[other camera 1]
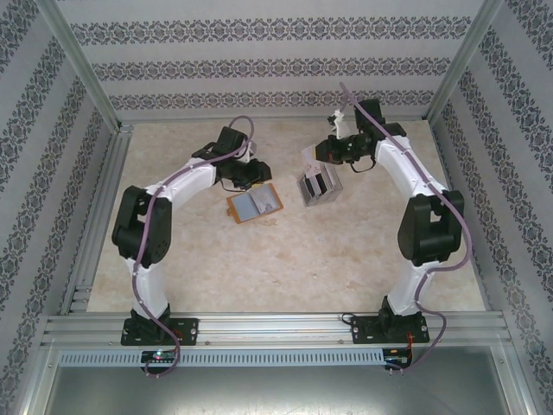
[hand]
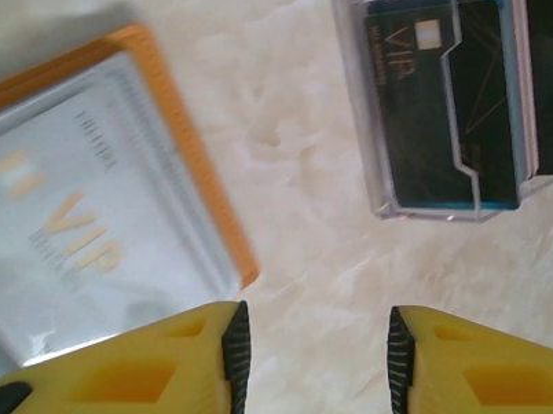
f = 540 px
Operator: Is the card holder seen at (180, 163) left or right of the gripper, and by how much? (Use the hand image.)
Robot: left: 4.5 cm
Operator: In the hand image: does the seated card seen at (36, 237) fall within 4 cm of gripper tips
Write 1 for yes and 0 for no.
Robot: 0
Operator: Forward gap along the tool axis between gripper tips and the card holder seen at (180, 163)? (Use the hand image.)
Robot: 8.3 cm
